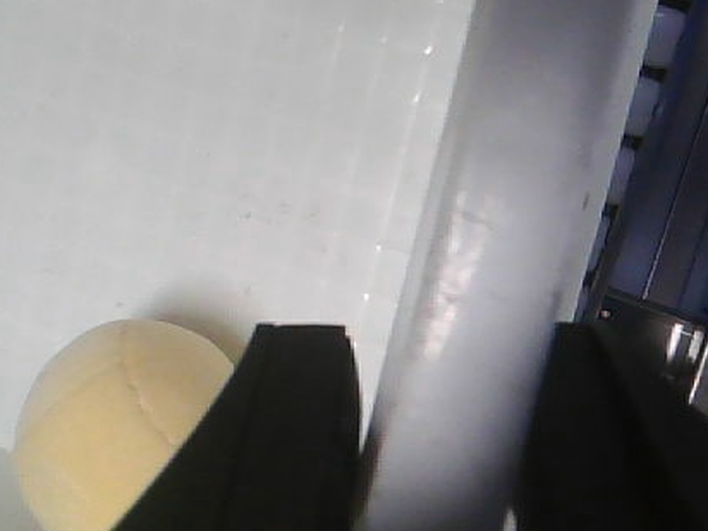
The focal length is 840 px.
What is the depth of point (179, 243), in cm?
33.0
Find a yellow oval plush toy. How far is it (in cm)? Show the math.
Location: (122, 433)
Opposite edges: (29, 509), (178, 325)
Size in pixels = sqrt((178 - 29)**2 + (509 - 325)**2) = 237 px
True size ~ 7.3 cm
Depth = focal length * true size / size in pixels = 840 * 7.3 / 237 = 25.9 cm
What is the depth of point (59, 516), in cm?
24.2
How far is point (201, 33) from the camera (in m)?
0.330
